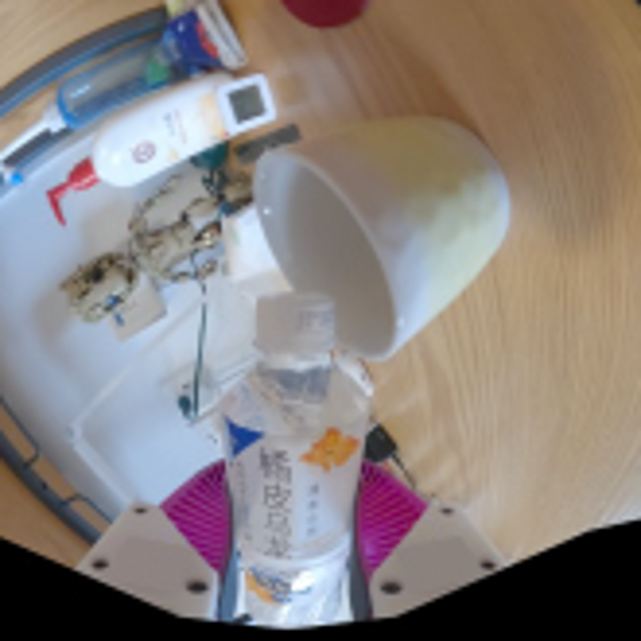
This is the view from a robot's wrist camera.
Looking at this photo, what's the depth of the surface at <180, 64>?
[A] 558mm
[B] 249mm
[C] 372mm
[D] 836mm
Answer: B
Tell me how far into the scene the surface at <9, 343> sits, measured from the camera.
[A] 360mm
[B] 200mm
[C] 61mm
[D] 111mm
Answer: A
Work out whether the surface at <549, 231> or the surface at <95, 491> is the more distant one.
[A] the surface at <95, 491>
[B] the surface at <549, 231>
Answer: A
